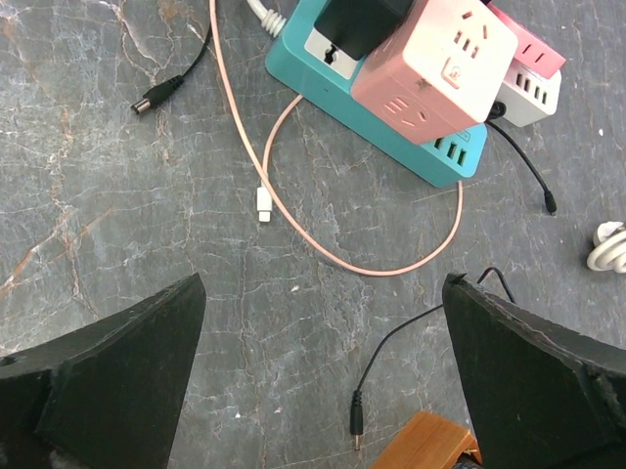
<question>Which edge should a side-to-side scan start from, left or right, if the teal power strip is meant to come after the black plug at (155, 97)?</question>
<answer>Left</answer>
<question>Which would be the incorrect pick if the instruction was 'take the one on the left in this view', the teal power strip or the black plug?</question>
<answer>The teal power strip</answer>
